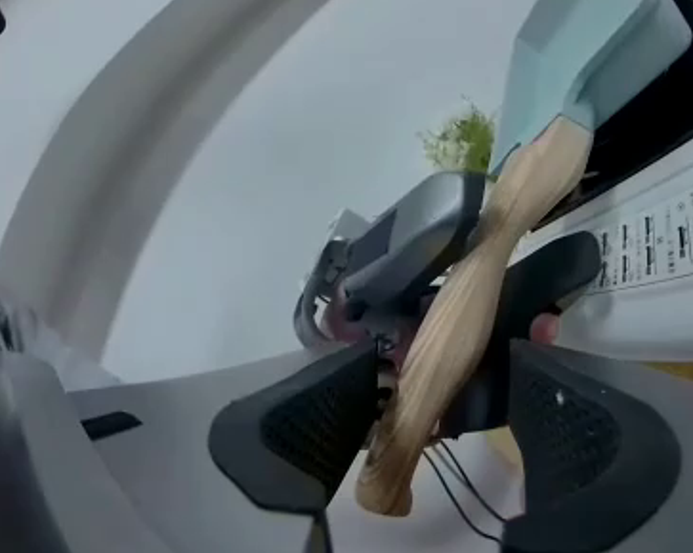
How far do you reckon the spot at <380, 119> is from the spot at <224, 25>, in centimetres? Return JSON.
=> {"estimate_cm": 43.9}
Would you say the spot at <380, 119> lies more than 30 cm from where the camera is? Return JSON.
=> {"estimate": true}
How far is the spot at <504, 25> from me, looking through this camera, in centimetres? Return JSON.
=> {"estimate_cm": 49.8}
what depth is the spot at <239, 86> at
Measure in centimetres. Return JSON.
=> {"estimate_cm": 50.4}
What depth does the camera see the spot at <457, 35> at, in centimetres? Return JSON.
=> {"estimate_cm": 49.9}
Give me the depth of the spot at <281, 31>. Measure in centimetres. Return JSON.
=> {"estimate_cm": 51.9}
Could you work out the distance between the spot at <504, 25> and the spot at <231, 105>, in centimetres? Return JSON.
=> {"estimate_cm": 72.4}
